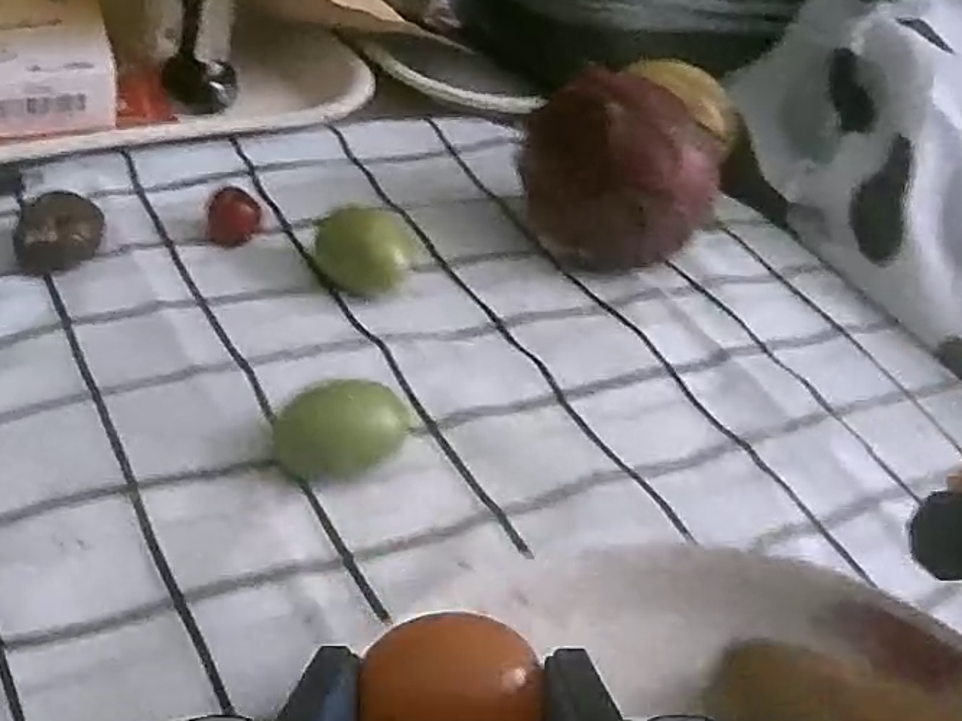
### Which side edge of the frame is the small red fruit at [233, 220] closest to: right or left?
left

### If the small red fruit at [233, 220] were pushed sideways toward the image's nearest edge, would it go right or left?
left

